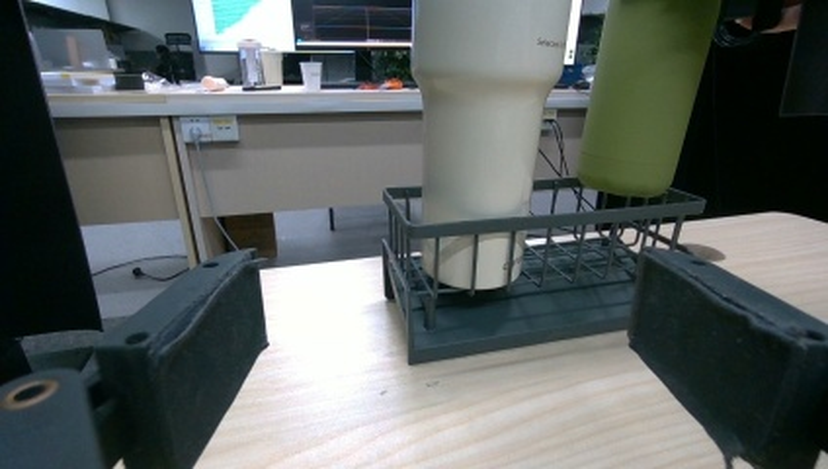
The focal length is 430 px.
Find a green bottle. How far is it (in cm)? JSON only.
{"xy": [657, 34], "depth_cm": 27.5}
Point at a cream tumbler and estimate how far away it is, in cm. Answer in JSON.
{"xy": [491, 43], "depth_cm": 23.2}
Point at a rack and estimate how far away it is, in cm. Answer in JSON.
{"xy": [565, 301], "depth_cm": 34.0}
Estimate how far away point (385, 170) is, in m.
1.605
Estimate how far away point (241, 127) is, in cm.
141.1
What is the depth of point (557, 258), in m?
0.375
